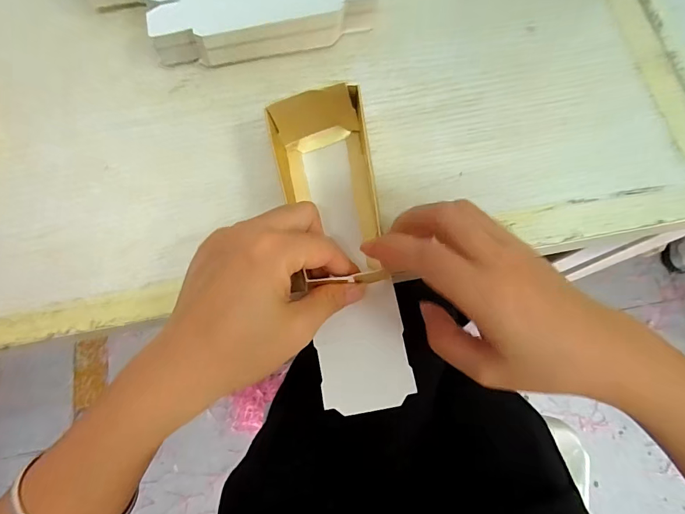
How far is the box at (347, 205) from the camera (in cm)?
23.9
